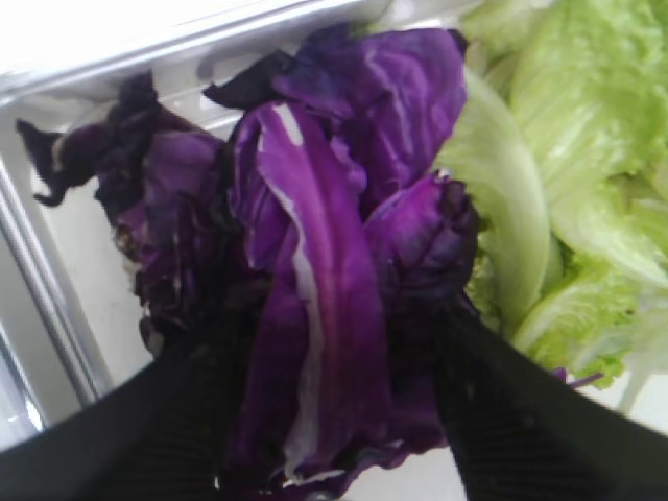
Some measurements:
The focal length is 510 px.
The estimated depth of the purple cabbage located at (334, 209) from the camera is 4.9 inches.
From the viewpoint, the surface at (235, 319) is farther than the surface at (492, 373) by approximately 1.1 inches.
The distance from the camera to the surface at (231, 177) comes out to 5.0 inches.
The surface at (430, 239) sits 5.2 inches from the camera.
